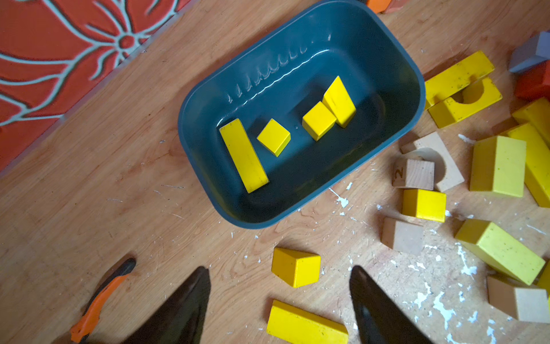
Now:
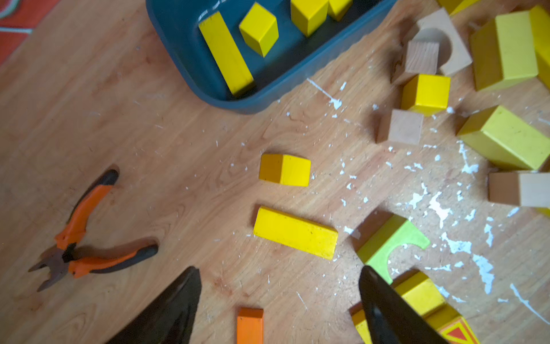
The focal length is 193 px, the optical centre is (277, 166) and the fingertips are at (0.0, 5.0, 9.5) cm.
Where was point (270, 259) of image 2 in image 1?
out of view
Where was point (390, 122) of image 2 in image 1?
[394, 232]
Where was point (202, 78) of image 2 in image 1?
[220, 179]
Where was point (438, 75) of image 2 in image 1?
[435, 191]
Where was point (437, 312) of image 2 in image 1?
out of view
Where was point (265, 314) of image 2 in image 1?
out of view
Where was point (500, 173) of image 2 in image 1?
[497, 280]
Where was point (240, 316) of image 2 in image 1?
out of view
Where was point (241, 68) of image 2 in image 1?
[257, 170]
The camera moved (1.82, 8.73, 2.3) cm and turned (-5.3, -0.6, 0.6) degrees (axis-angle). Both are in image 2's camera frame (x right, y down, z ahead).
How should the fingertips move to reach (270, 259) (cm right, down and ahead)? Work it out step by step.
In image 1: out of view, so can't triangulate
Depth ≈ 22.6 cm
Right of the camera ≈ -0.8 cm
Down from the camera ≈ 10.2 cm
Offset = (right, down, depth) - fingertips = (-0.8, 10.2, 22.6) - (0.0, 5.0, 9.5) = (-0.8, 5.2, 13.1) cm
Between the fingers? no
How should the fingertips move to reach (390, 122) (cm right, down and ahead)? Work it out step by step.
In image 1: (394, 232)
Lens distortion: small, but non-square pixels can throw off triangulation
Depth ≈ 19.0 cm
Right of the camera ≈ 11.1 cm
Down from the camera ≈ -4.1 cm
Offset = (right, down, depth) - fingertips = (11.1, -4.1, 19.0) - (0.0, 5.0, 9.5) = (11.1, -9.1, 9.5) cm
Between the fingers? no
